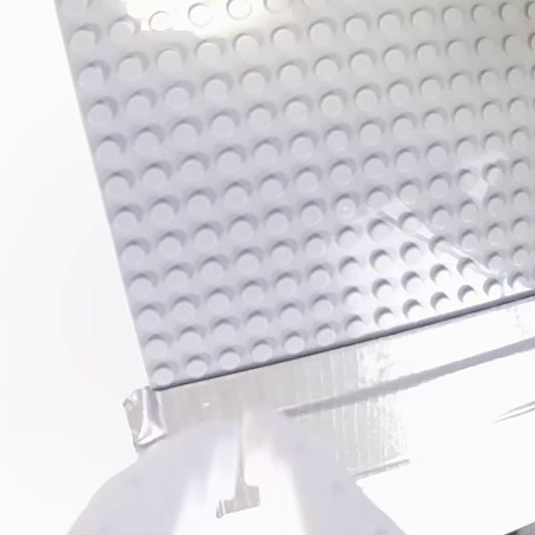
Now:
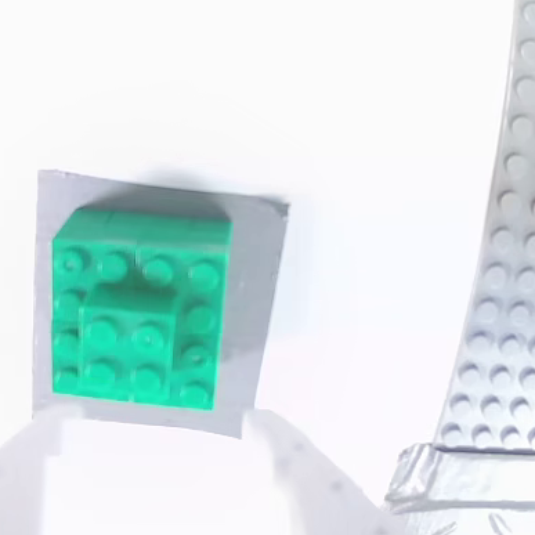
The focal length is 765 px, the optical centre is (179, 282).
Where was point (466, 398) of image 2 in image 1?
[157, 337]
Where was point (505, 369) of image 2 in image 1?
[184, 298]
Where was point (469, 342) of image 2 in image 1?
[130, 285]
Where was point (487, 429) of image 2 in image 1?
[196, 357]
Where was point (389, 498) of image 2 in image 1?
[136, 444]
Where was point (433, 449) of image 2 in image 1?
[151, 391]
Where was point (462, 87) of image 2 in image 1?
[20, 67]
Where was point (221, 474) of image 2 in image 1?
out of view
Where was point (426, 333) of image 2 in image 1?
[84, 293]
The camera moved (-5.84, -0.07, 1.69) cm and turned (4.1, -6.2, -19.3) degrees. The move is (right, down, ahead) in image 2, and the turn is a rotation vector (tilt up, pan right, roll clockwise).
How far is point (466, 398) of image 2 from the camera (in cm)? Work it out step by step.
Match in image 1: (157, 337)
Lens distortion: too large to triangulate
Depth by eye: about 16.1 cm
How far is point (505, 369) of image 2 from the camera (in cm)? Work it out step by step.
Match in image 1: (184, 298)
Lens distortion: too large to triangulate
Depth by eye: about 15.7 cm
